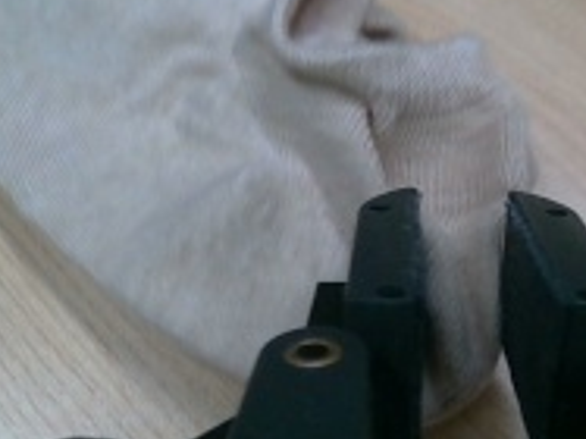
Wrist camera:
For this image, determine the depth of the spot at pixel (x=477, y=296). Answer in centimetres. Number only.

10.1

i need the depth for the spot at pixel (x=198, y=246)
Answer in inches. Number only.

4.6

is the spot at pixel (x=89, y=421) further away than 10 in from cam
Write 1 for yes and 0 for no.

0

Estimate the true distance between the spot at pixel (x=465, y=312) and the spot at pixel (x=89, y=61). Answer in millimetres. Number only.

97

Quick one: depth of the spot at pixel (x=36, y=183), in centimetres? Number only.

13.2

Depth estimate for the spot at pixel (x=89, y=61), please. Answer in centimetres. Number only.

15.1

